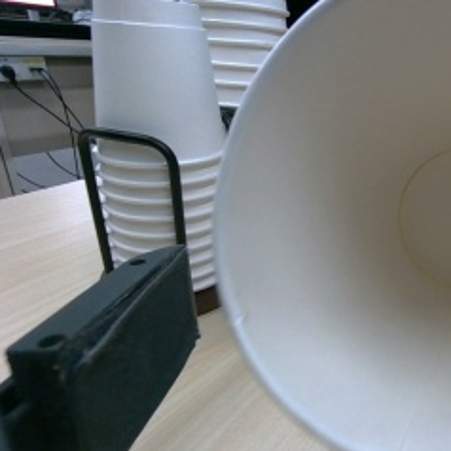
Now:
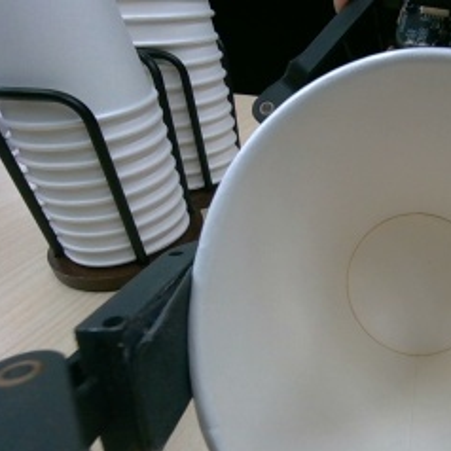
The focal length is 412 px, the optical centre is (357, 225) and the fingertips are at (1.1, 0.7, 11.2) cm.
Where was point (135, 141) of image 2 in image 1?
[206, 187]
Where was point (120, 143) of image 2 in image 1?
[193, 187]
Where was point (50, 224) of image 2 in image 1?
[110, 251]
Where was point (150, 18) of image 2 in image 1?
[236, 84]
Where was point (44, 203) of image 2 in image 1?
[111, 231]
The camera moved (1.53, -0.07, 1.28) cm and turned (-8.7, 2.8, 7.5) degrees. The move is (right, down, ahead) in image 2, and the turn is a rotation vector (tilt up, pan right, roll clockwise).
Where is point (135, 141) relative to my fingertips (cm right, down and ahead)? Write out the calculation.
Match in image 1: (206, 187)
Lens distortion: small
Without the rotation = (206, 187) rotated by (8.7, -2.8, -7.5) degrees = (171, 144)
Shift in x = 171 - 135 = 36 px
Pixels from centre = 171 - 357 = -186 px
Depth = (focal length × move right - pixels from centre × move ahead) / shift = (412 × 1.53 - (-186) × 1.28) / 36 = (630.36 - (-238.08)) / 36 = 868.44 / 36 = 24.1 cm
Right of the camera = (x - centre x) × depth / focal length = (135 - 357) × 24.1 / 412 = -13.0 cm
Down from the camera = (y - centre y) × depth / focal length = (141 - 225) × 24.1 / 412 = -4.9 cm
Offset = (right, down, depth) - fingertips = (-13.0, -4.9, 24.1) - (1.1, 0.7, 11.2) = (-14.1, -5.6, 12.9) cm
Would the fingertips close on that exact spot? no
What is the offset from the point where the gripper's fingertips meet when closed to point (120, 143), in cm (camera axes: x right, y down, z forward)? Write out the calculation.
Match in image 1: (193, 187)
Lens distortion: small
Without the rotation = (193, 187) rotated by (8.7, -2.8, -7.5) degrees = (157, 146)
Shift in x = 157 - 120 = 37 px
Pixels from centre = 157 - 357 = -200 px
Depth = (focal length × move right - pixels from centre × move ahead) / shift = (412 × 1.53 - (-200) × 1.28) / 37 = (630.36 - (-256)) / 37 = 886.36 / 37 = 24.0 cm
Right of the camera ≈ -14.0 cm
Down from the camera ≈ -4.8 cm
Offset = (right, down, depth) - fingertips = (-14.0, -4.8, 24.0) - (1.1, 0.7, 11.2) = (-15.1, -5.5, 12.8) cm
Would the fingertips close on that exact spot? no
